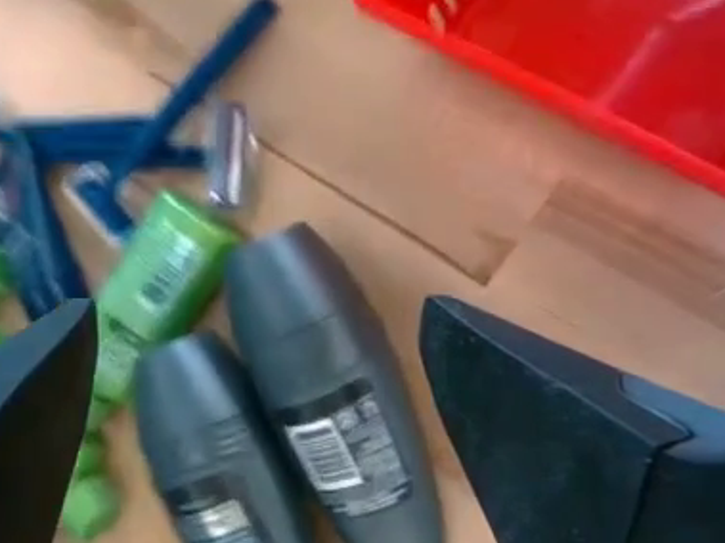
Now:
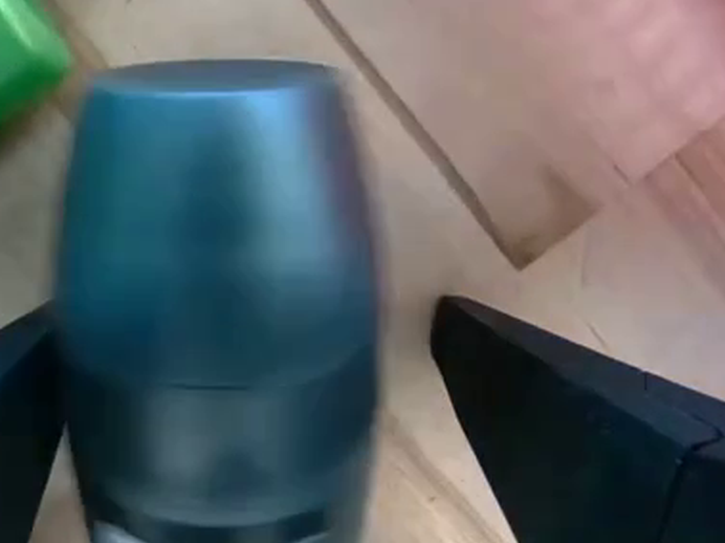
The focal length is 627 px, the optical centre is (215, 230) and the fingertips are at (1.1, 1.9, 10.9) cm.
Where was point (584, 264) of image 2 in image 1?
[518, 273]
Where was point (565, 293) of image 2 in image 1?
[515, 291]
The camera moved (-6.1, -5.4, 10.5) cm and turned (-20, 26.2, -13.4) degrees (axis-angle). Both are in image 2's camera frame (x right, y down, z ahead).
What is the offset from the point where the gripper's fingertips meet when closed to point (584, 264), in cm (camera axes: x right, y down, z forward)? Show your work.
In image 1: (518, 273)
Lens distortion: small
Without the rotation = (518, 273) rotated by (20, -26.2, 13.4) degrees = (222, 87)
Disparity in x = 222 - 584 = -362 px
Pixels from centre = 222 - 215 = 7 px
Depth = (focal length * move right - pixels from centre * move ahead) / disparity = (627 * (-6.1) - 7 * 10.5) / (-362) = (-3824.7 - 73.5) / (-362) = -3898.2 / (-362) = 10.8 cm
Right of the camera = (x - centre x) * depth / focal length = (584 - 215) * 10.8 / 627 = 6.4 cm
Down from the camera = (y - centre y) * depth / focal length = (264 - 230) * 10.8 / 627 = 0.6 cm
From the fingertips = (right, down, depth) - fingertips = (6.4, 0.6, 10.8) - (1.1, 1.9, 10.9) = (5.3, -1.3, -0.1) cm
Would the fingertips close on that exact spot? no
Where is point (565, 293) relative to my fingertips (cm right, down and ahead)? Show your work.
In image 1: (515, 291)
Lens distortion: small
Without the rotation = (515, 291) rotated by (20, -26.2, 13.4) degrees = (215, 102)
Disparity in x = 215 - 565 = -350 px
Pixels from centre = 215 - 215 = 0 px
Depth = (focal length * move right - pixels from centre * move ahead) / disparity = (627 * (-6.1) - 0 * 10.5) / (-350) = (-3824.7 - 0) / (-350) = -3824.7 / (-350) = 10.9 cm
Right of the camera = (x - centre x) * depth / focal length = (565 - 215) * 10.9 / 627 = 6.1 cm
Down from the camera = (y - centre y) * depth / focal length = (293 - 230) * 10.9 / 627 = 1.1 cm
From the fingertips = (right, down, depth) - fingertips = (6.1, 1.1, 10.9) - (1.1, 1.9, 10.9) = (5.0, -0.8, 0.0) cm
Would the fingertips close on that exact spot? no
